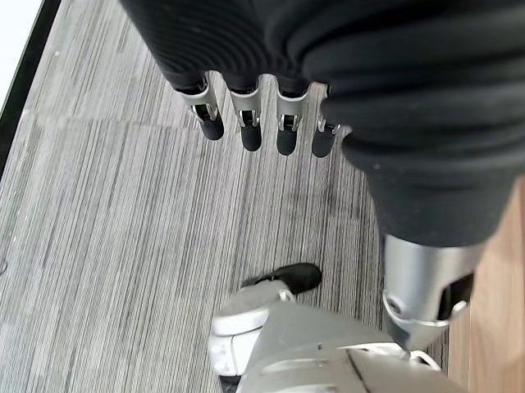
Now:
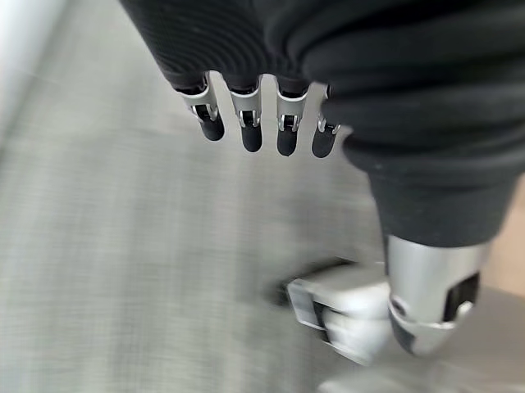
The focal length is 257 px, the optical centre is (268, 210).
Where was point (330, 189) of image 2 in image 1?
[319, 196]
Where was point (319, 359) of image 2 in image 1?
hidden
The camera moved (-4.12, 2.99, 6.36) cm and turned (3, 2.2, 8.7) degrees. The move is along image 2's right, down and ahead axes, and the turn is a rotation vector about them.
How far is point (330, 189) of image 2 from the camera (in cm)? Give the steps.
In image 1: (319, 196)
Lens distortion: small
Without the rotation = (319, 196) rotated by (-3, -2.2, -8.7) degrees = (307, 203)
Disparity in x = 307 - 330 = -23 px
Pixels from centre = 307 - 268 = 39 px
Depth = (focal length * move right - pixels from centre * move ahead) / disparity = (257 * (-4.12) - 39 * 6.36) / (-23) = (-1058.84 - 248.04) / (-23) = -1306.88 / (-23) = 56.8 cm
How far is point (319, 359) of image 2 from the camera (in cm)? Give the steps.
In image 1: hidden, so can't triangulate
Estimated depth ~ 48.8 cm
